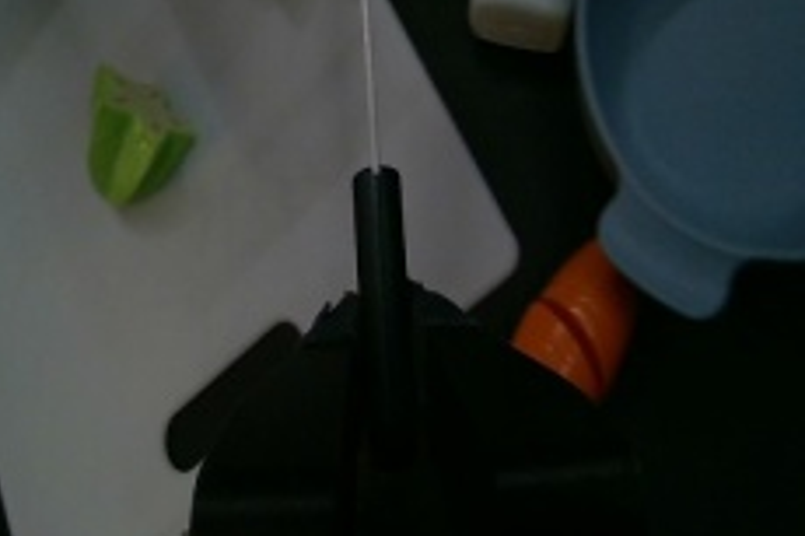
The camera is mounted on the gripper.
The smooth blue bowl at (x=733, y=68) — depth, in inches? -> 8.5 in
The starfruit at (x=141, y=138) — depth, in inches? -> 10.2 in
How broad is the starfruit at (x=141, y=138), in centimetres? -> 4.7 cm
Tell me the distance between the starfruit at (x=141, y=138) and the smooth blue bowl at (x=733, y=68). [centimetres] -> 25.6 cm
